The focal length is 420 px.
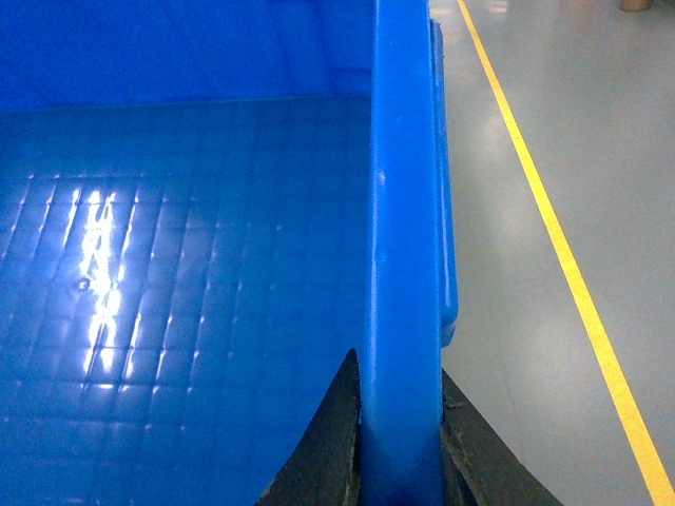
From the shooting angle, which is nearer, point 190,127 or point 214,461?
point 214,461

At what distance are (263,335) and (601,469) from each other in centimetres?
116.6

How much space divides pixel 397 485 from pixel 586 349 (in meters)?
1.333

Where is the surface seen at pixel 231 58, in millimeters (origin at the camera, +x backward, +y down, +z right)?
(-278, -134, -74)

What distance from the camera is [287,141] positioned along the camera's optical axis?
29.5 centimetres

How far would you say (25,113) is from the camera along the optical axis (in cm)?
33.3

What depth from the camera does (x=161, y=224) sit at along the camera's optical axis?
0.286 metres

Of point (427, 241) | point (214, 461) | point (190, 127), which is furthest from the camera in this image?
point (190, 127)

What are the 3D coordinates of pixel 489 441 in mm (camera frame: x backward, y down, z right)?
(-69, 30, 24)

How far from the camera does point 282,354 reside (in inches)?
9.53

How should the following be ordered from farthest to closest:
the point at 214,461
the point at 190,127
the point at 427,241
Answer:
the point at 190,127 → the point at 214,461 → the point at 427,241

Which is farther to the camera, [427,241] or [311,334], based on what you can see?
[311,334]

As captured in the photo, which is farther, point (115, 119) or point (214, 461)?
point (115, 119)

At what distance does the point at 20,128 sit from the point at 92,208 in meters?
0.104

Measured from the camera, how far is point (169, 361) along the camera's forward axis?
9.80 inches

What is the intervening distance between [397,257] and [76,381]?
24.8 centimetres

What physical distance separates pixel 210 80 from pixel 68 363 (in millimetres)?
208

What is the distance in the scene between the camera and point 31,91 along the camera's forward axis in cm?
31.3

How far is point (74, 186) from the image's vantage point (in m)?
0.305

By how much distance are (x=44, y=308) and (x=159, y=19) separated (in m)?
0.195

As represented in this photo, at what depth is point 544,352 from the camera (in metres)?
1.186

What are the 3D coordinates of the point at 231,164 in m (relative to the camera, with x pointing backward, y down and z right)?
(-0.296, -0.067, -0.079)

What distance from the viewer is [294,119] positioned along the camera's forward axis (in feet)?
0.984
